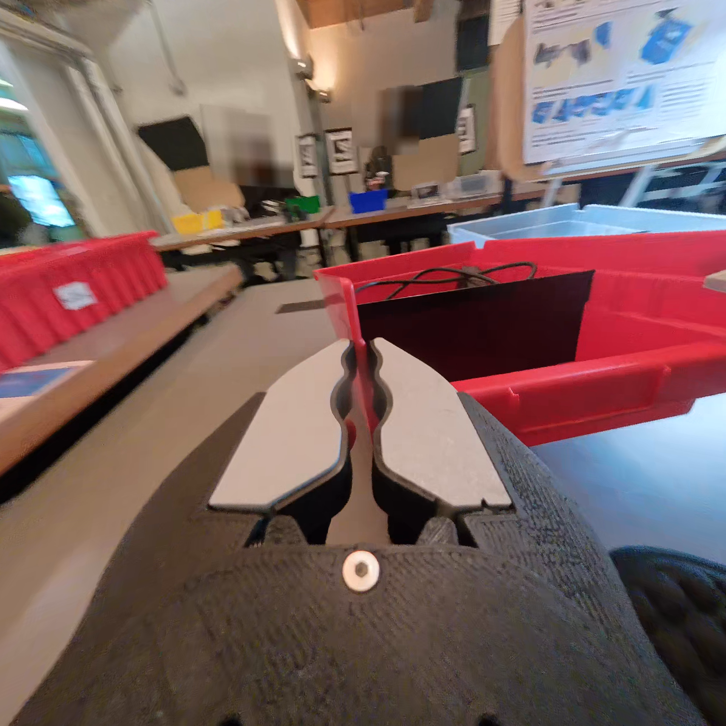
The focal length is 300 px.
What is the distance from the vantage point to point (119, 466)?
27.5 centimetres

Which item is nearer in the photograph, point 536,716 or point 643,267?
point 536,716

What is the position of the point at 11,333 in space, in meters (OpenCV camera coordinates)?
(-0.409, -0.034, 0.354)

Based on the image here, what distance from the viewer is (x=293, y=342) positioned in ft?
1.443

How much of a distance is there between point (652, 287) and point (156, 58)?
18.098ft

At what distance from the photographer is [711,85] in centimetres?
44.4

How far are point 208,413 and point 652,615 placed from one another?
35.2 centimetres

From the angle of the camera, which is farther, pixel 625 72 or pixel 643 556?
pixel 625 72

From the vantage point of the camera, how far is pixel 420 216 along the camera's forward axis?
5.585ft

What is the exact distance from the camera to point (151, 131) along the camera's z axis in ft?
4.829

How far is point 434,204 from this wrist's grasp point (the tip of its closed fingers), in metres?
1.714

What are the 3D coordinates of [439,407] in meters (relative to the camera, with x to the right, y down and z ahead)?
(0.023, 0.013, 0.089)

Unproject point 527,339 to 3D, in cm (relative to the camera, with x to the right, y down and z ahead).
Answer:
(12.3, -1.8, 22.8)

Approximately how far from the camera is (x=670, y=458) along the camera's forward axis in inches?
8.21

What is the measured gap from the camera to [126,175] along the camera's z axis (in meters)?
4.031

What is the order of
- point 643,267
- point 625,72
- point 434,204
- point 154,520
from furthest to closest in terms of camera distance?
point 434,204 → point 625,72 → point 643,267 → point 154,520

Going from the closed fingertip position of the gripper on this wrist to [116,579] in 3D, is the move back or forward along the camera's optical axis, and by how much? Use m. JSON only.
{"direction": "back", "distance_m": 0.092}

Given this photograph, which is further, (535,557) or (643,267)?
(643,267)

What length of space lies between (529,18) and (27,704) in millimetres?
762

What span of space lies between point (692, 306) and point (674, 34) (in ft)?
1.900

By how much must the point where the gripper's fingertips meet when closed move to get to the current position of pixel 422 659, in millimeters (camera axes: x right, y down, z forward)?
(8, 49, -103)

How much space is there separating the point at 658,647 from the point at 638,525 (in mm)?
72

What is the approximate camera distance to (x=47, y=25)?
297.9cm

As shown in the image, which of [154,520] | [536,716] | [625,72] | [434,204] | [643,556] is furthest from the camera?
[434,204]

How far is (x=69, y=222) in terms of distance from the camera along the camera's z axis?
4163 millimetres

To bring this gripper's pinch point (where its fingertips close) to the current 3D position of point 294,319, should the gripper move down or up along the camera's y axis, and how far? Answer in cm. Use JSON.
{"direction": "up", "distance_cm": 6.4}

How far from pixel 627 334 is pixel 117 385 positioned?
54.6 centimetres
